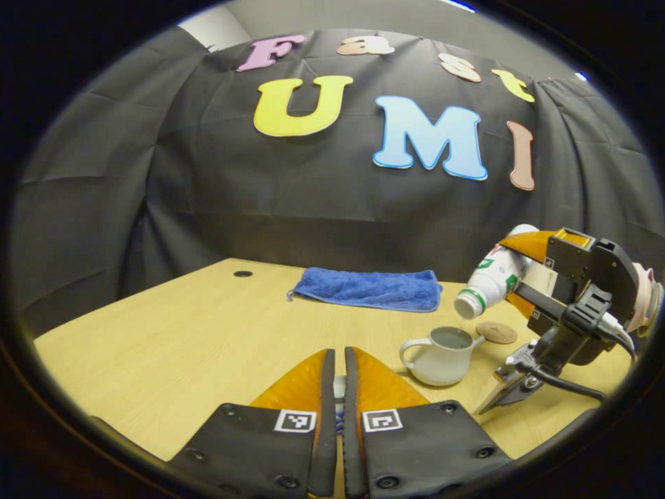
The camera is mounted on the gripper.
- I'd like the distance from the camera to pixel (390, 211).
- 67.4 centimetres
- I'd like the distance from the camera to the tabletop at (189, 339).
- 27.1 centimetres
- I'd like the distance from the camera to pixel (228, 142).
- 64.9 centimetres
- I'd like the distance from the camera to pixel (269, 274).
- 66.5 centimetres
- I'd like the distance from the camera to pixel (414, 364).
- 23.5 centimetres
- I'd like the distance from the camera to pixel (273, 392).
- 6.8 centimetres
